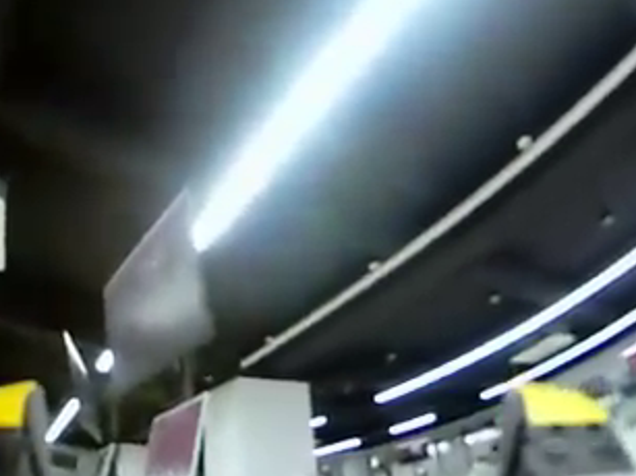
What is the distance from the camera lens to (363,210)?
116.75 inches

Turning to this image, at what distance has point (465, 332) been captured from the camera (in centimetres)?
450.8

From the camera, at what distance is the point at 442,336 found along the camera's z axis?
4501 mm

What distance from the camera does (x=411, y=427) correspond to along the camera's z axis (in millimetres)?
5260

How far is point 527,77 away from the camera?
89.29 inches

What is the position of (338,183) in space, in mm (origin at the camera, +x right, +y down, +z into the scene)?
(132, -345, 2724)

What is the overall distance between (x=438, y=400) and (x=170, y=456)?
502.0cm

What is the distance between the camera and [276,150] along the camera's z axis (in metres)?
2.123

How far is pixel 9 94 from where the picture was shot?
1735mm

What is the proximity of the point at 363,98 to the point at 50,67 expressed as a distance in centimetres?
164.5

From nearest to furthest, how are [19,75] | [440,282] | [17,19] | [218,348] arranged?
[17,19], [19,75], [440,282], [218,348]

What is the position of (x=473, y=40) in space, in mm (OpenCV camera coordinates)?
(856, -1031, 2043)

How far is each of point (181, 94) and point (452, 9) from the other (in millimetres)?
1444

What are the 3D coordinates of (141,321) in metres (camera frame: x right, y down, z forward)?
(-0.459, 0.229, 1.066)

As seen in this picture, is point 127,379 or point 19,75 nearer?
point 127,379

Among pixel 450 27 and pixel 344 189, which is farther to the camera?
pixel 344 189

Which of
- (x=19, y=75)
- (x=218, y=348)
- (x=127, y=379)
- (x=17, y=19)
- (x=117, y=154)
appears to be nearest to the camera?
(x=127, y=379)

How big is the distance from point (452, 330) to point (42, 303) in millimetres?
3978

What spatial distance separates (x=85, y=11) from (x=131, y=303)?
1.370m

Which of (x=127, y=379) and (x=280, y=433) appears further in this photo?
(x=280, y=433)

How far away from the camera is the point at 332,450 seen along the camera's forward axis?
5.085 m

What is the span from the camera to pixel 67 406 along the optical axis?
14.209 ft

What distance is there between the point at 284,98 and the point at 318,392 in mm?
3889
